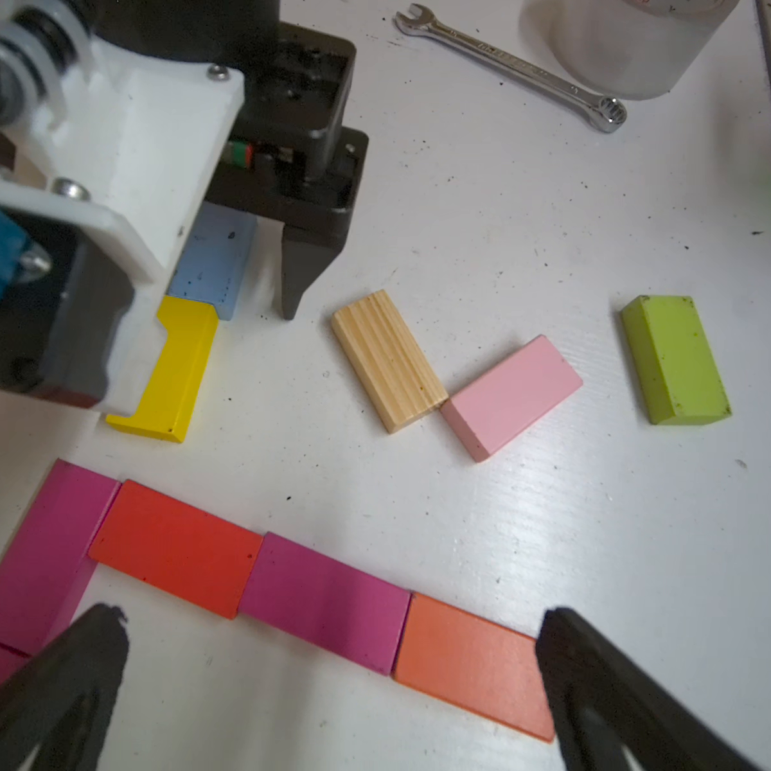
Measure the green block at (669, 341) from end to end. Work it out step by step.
Physical size ≈ 6.1 cm
Endpoints: (656, 296), (693, 424)
Size in pixels = √((693 - 656)² + (424 - 296)²) = 133 px
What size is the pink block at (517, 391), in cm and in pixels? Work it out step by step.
Physical size ≈ 6.0 cm
Endpoints: (458, 436), (562, 358)
Size in pixels = √((562 - 458)² + (436 - 358)²) = 130 px
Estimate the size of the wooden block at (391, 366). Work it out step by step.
Physical size ≈ 5.9 cm
Endpoints: (354, 302), (420, 417)
Size in pixels = √((420 - 354)² + (417 - 302)²) = 133 px
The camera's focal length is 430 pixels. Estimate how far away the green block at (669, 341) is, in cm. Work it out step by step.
Depth = focal length × physical size / size in pixels = 430 × 6.1 / 133 = 19.7 cm
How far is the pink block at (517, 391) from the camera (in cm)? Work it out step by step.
Depth = focal length × physical size / size in pixels = 430 × 6.0 / 130 = 19.8 cm
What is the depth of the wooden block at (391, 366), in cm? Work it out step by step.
Depth = focal length × physical size / size in pixels = 430 × 5.9 / 133 = 19.1 cm
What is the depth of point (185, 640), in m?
0.17
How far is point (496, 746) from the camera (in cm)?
16.2
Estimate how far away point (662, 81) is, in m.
0.28
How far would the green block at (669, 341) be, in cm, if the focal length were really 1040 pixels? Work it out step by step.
Depth = focal length × physical size / size in pixels = 1040 × 6.1 / 133 = 47.7 cm
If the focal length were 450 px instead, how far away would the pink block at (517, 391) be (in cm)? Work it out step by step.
Depth = focal length × physical size / size in pixels = 450 × 6.0 / 130 = 20.8 cm
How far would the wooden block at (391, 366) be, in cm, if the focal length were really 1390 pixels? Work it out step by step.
Depth = focal length × physical size / size in pixels = 1390 × 5.9 / 133 = 61.7 cm
